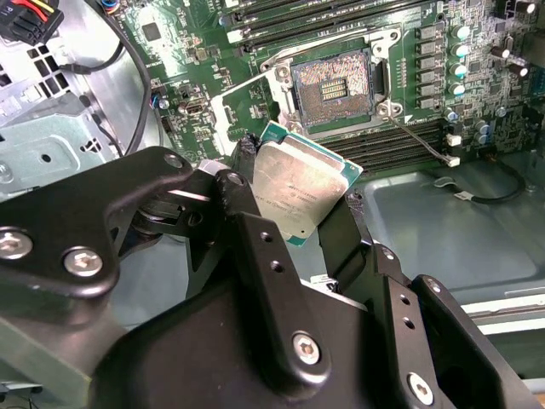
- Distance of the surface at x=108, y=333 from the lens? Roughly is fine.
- 6 centimetres.
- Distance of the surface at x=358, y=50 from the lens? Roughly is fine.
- 24 centimetres.
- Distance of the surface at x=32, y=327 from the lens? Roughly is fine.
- 6 centimetres.
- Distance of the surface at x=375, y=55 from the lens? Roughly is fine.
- 25 centimetres.
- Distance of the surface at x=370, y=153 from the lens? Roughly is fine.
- 29 centimetres.
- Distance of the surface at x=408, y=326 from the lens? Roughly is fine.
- 9 centimetres.
